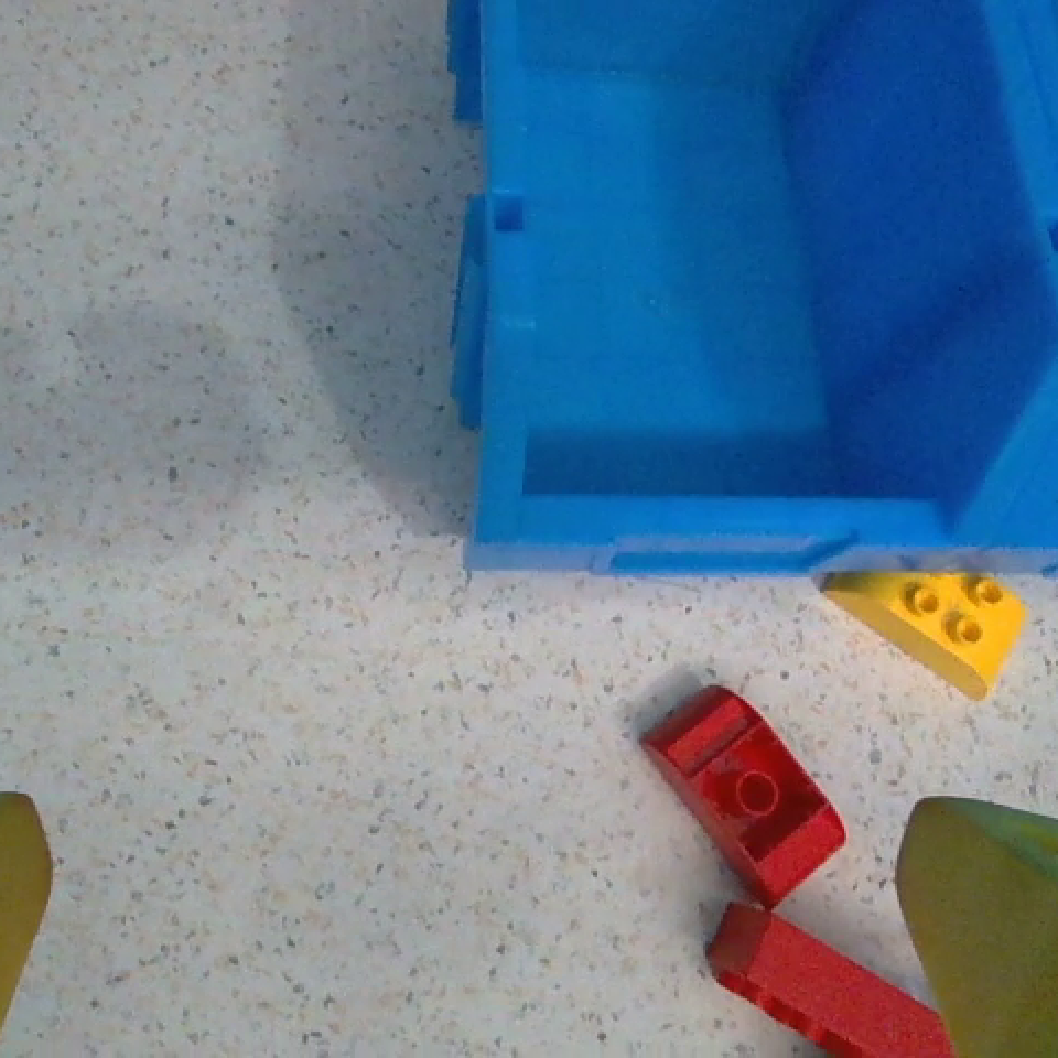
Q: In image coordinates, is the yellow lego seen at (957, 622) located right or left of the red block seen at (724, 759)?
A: right
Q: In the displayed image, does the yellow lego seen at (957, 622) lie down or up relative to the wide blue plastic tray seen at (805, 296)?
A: down
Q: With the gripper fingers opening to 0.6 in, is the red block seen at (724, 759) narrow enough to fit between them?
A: no
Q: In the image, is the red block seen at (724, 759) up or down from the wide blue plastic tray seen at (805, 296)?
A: down
